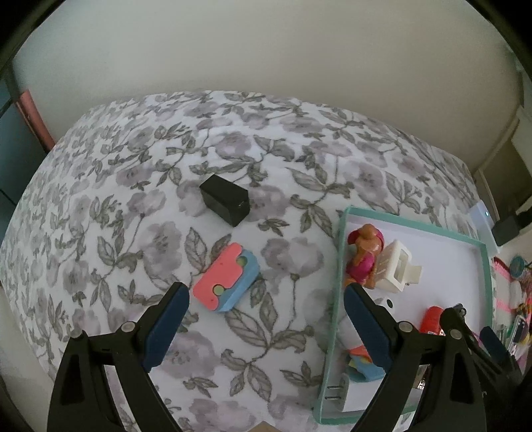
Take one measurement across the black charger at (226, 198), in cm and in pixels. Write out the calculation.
Real size ≈ 6.2 cm
Edge pixels: (204, 181), (247, 214)
Size in the image = √((247 - 204)² + (214 - 181)²) = 54 px
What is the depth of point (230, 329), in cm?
18.2
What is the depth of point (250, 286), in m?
0.203
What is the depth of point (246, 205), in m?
0.226
